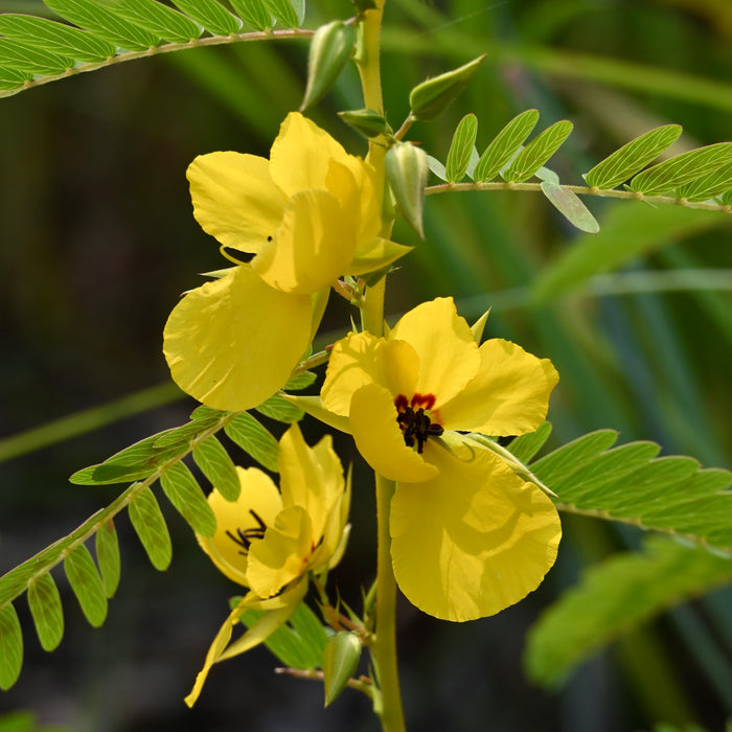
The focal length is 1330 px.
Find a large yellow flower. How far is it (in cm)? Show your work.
Location: (440, 464)
Edges: (406, 317), (497, 609)
Size in the image = sqrt((497 - 406)^2 + (609 - 317)^2) = 306 px
Physical size: about 3.3 cm
Distance = focal length * physical size / size in the image = 1330 * 3.3 / 306 = 14.3 cm
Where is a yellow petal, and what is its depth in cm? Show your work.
Location: (471, 538)
Edges: (397, 581), (544, 494)
Size in the image = sqrt((544 - 397)^2 + (581 - 494)^2) = 171 px
Physical size: about 1.8 cm
Distance = focal length * physical size / size in the image = 1330 * 1.8 / 171 = 14.0 cm
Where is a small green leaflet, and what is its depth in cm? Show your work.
Location: (632, 157)
Edges: (588, 184), (681, 127)
Size in the image = sqrt((681 - 588)^2 + (184 - 127)^2) = 109 px
Physical size: about 1.4 cm
Distance = focal length * physical size / size in the image = 1330 * 1.4 / 109 = 17.1 cm
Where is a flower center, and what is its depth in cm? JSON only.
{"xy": [416, 419], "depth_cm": 14.8}
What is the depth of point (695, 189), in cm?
16.5
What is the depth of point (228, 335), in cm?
14.2
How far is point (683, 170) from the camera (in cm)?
16.3
